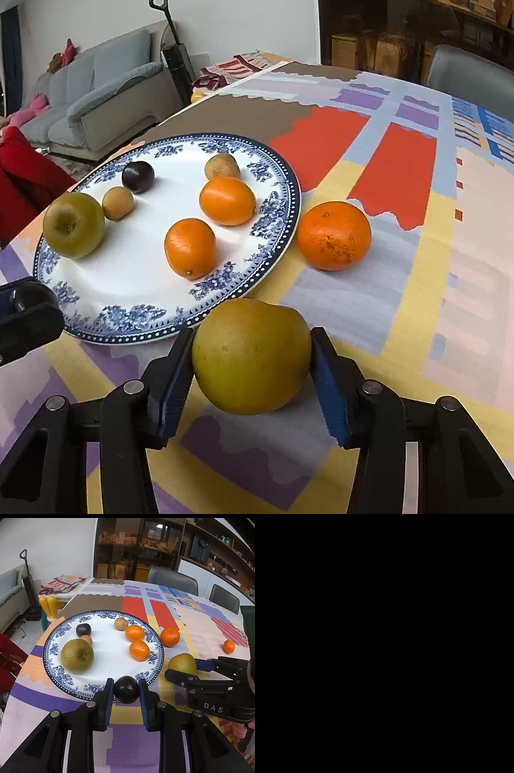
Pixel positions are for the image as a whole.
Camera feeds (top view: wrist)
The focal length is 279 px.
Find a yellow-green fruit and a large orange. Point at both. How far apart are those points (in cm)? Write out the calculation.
Yellow-green fruit: pixel (251, 355), depth: about 9.0 cm
Large orange: pixel (334, 235), depth: about 13.5 cm
Difference in the image plane: about 6.0 cm
Depth difference = 13.5 - 9.0 = 4.5 cm
Total distance = sqrt(difference in the image plane^2 + depth difference^2) = sqrt(6.0^2 + 4.5^2) = 7.5 cm
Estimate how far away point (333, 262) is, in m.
0.141
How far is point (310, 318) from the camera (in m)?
0.140
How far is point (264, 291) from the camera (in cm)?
15.4
